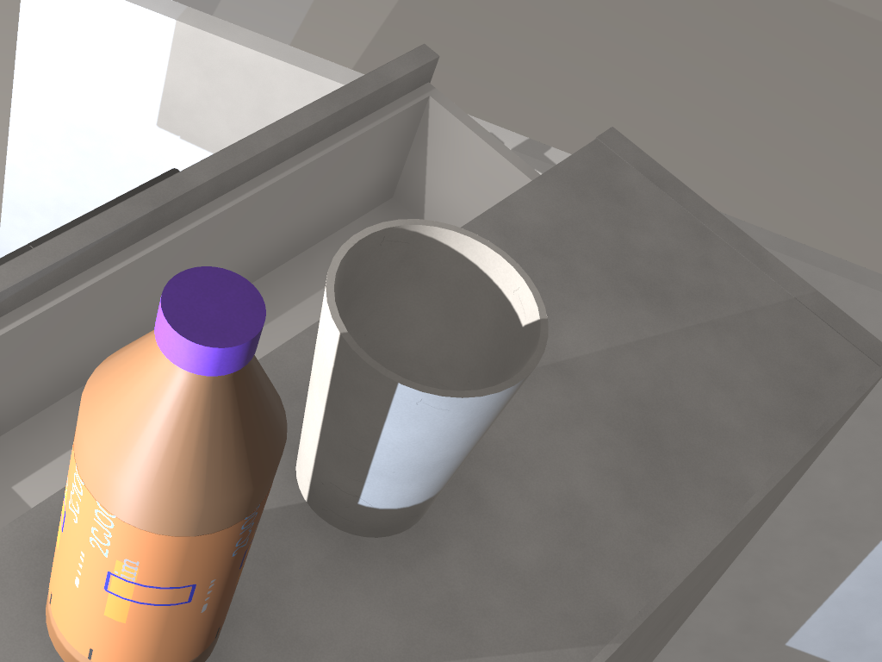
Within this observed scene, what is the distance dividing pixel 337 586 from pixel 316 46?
237.7 centimetres

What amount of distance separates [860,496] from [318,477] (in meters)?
0.858

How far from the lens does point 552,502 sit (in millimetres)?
649

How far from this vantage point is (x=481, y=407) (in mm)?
534

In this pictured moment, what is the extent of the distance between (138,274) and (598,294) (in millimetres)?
221

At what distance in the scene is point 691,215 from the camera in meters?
0.792

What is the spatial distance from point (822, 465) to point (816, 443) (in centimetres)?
62.6

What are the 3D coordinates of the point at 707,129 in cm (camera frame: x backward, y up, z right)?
(-304.9, 40.2, 53.3)

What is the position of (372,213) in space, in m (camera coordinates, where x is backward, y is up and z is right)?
(-0.900, 0.069, -0.040)

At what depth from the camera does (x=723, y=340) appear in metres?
0.740

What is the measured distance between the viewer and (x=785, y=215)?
294.6 cm

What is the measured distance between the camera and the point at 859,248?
2.944 metres

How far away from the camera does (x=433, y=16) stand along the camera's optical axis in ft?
9.953

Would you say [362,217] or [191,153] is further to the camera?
[191,153]

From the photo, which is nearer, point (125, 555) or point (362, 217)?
point (125, 555)

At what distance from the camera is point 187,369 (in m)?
0.431

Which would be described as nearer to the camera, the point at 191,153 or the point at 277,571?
the point at 277,571

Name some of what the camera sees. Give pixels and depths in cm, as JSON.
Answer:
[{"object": "bottle", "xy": [167, 480], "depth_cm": 44.8}]
